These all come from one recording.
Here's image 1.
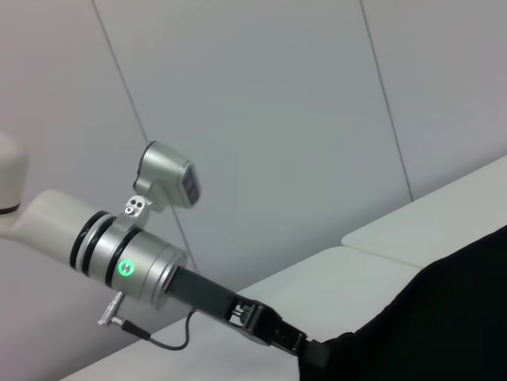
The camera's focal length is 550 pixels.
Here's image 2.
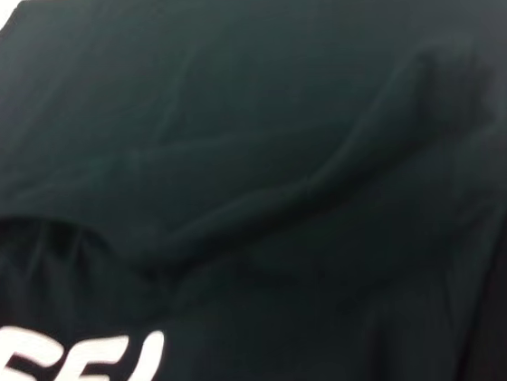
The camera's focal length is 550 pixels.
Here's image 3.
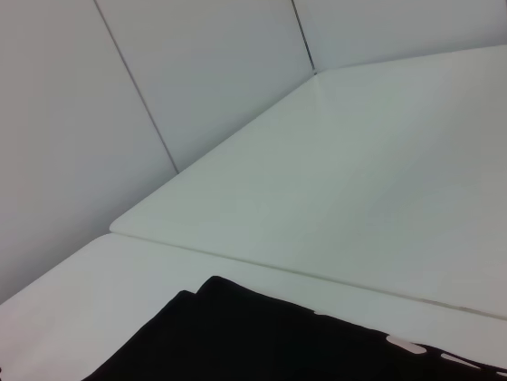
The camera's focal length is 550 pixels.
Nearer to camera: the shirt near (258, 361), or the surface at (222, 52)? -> the shirt near (258, 361)
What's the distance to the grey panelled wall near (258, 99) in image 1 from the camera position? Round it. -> 82 centimeters
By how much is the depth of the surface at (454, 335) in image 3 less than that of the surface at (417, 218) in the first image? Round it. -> 43 centimeters
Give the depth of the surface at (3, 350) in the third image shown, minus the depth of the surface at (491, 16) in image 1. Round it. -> -32 centimeters
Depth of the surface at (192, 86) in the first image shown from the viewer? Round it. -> 78 centimeters
